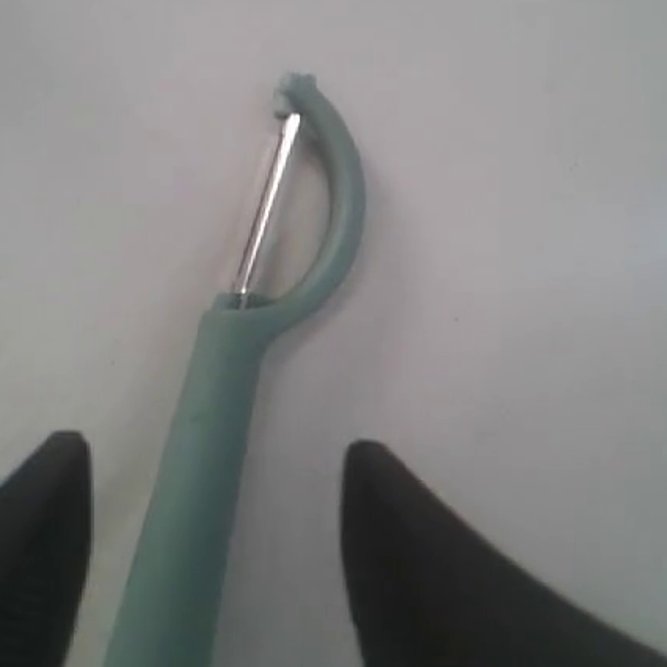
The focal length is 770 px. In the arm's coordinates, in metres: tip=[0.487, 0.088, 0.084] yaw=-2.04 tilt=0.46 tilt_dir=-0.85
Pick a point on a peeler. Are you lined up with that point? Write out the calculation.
Peeler: pixel (209, 455)
Going straight down, the gripper lands at: (164, 449)
Offset right in the image ≈ 0.009 m
Offset up in the image ≈ -0.001 m
Image right, in the arm's axes = (cos(yaw), sin(yaw)) = (cos(-2.04), sin(-2.04)) = (-0.452, -0.892)
Image up, in the arm's axes = (-sin(yaw), cos(yaw)) = (0.892, -0.452)
Move = offset right × image right + offset up × image up = 0.009 × (-0.452, -0.892) + (-0.001) × (0.892, -0.452) = (-0.005, -0.008) m
Target = tip + move = (0.487, 0.088) + (-0.005, -0.008) = (0.482, 0.080) m
Distance to move = √((-0.005)² + (-0.008)²) = 0.009 m
Lined up (within 0.02 m)? 0.009 < 0.02, so yes
